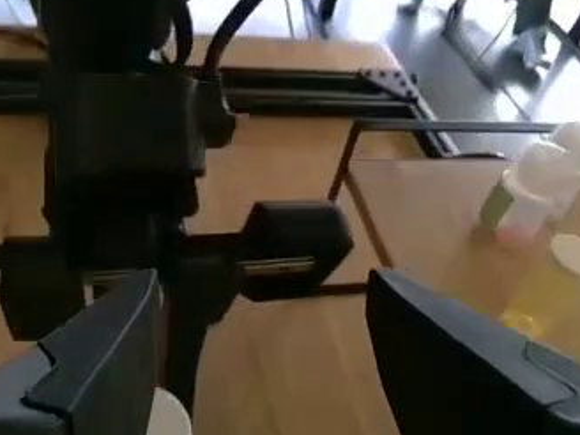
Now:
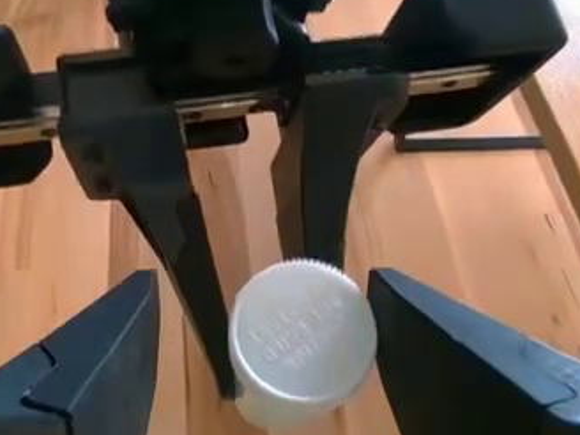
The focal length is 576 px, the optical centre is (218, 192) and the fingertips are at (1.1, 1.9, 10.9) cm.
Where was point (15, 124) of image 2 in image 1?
out of view
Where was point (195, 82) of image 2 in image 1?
[96, 262]
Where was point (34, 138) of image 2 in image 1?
out of view
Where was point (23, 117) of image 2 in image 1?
out of view
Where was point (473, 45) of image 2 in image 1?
[292, 245]
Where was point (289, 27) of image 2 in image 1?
[168, 228]
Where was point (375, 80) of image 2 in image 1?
[225, 265]
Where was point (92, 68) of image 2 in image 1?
[27, 248]
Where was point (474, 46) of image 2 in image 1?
[293, 246]
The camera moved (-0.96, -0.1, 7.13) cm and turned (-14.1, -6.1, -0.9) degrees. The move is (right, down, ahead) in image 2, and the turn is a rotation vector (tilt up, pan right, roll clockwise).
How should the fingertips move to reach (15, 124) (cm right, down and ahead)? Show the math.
Same point in image 1: out of view, so can't triangulate
Depth by eye ≈ 15.4 cm
Right of the camera = (x − centre x) × depth ÷ focal length = (15 − 218) × 15.4 ÷ 576 = -5.4 cm
Down from the camera = (y − centre y) × depth ÷ focal length = (124 − 192) × 15.4 ÷ 576 = -1.8 cm
From the fingertips = (right, down, depth) − fingertips = (-5.4, -1.8, 15.4) − (1.1, 1.9, 10.9) = (-6.5, -3.7, 4.5) cm
Between the fingers? no
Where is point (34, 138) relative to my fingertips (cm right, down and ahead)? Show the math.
Same point in image 1: out of view, so can't triangulate
Depth by eye ≈ 16.7 cm
Right of the camera = (x − centre x) × depth ÷ focal length = (34 − 218) × 16.7 ÷ 576 = -5.3 cm
Down from the camera = (y − centre y) × depth ÷ focal length = (138 − 192) × 16.7 ÷ 576 = -1.6 cm
From the fingertips = (right, down, depth) − fingertips = (-5.3, -1.6, 16.7) − (1.1, 1.9, 10.9) = (-6.4, -3.5, 5.8) cm
Between the fingers? no
